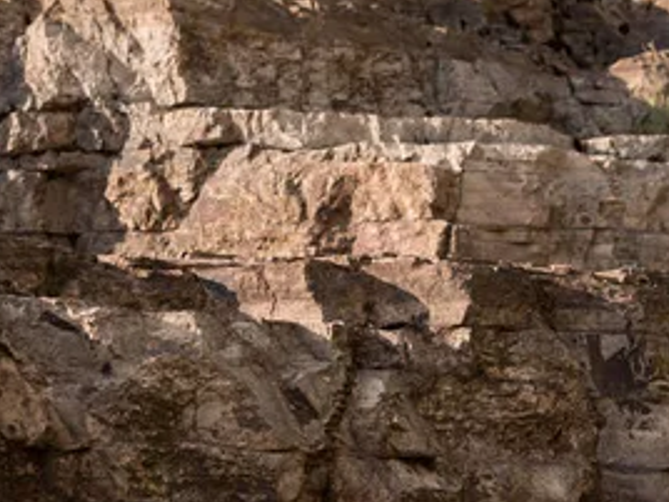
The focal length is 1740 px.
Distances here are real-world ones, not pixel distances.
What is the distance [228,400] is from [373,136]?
2.97m

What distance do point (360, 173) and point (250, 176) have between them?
0.57 metres

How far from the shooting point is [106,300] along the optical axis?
597cm

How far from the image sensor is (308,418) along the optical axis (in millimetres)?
5627

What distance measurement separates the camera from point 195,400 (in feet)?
17.6

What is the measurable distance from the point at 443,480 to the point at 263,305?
957mm

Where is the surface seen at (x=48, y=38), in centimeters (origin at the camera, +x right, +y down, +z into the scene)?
(-149, -111, 910)

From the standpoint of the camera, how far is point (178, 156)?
8.43 m

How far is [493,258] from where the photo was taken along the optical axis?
7791mm

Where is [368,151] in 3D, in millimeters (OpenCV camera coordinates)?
(151, -446, 7795)

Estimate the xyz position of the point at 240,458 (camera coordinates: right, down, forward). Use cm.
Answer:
(-29, 64, 539)

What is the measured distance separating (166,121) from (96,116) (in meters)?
0.46

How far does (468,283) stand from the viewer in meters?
5.99

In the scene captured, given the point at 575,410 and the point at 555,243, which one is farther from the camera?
the point at 555,243

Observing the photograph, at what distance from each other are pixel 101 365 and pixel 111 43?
4027 mm

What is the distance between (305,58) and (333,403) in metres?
4.06

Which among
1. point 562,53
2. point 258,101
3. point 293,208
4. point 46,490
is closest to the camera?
point 46,490

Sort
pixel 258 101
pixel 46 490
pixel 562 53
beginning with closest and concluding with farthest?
pixel 46 490
pixel 258 101
pixel 562 53

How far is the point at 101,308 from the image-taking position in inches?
215

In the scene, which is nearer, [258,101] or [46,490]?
[46,490]

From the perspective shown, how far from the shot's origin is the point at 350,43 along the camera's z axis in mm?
9609

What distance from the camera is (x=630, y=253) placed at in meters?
8.32

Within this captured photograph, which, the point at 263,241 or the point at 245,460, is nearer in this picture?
the point at 245,460
